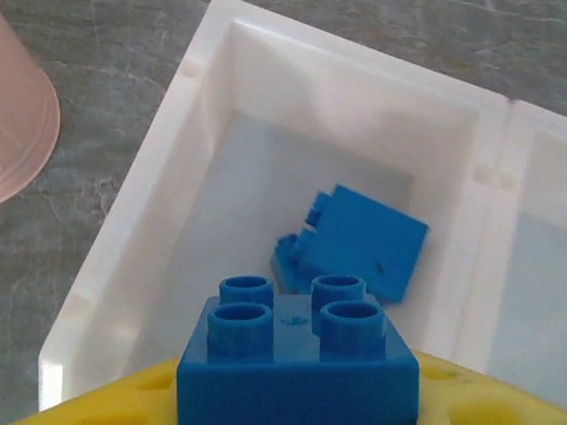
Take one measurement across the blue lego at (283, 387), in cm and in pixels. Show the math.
Real span ≈ 3.2 cm
Edge pixels: (177, 387), (417, 387)
Span in the image = 417 − 177 = 240 px
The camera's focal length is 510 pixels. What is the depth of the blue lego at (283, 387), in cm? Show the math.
Distance from the camera = focal length × real span ÷ span in the image = 510 × 3.2 ÷ 240 = 6.8 cm
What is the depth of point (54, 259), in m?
0.231
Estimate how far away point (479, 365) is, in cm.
16.1
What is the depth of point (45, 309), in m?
0.225
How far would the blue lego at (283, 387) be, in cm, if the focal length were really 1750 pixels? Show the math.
Distance from the camera = focal length × real span ÷ span in the image = 1750 × 3.2 ÷ 240 = 23.3 cm
